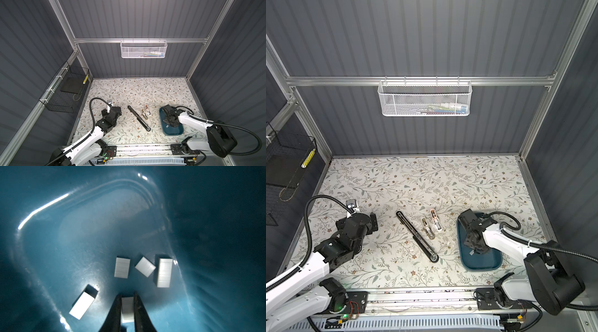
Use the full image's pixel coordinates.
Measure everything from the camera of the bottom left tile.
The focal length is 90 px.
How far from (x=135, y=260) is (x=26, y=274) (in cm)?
10.2

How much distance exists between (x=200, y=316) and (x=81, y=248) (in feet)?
0.45

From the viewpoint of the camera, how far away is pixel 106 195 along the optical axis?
7.7 centimetres

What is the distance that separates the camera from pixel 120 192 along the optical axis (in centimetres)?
7.7

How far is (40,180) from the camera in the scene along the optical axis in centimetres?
5.8

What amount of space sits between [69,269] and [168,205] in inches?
4.02

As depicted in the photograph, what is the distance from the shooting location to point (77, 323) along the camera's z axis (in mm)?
100

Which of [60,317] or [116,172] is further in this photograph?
[60,317]

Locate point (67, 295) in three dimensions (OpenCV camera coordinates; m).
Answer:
(-0.060, 0.045, 0.093)

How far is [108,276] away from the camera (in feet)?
0.29

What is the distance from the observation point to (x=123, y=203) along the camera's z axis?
0.257ft

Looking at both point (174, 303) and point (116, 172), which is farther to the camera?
point (174, 303)

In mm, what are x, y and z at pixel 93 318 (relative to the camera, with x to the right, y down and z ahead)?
(-36, 70, 97)

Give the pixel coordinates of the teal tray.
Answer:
(72, 235)

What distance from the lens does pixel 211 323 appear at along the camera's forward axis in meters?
0.09

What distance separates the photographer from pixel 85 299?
9.0 centimetres

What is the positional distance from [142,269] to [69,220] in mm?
76
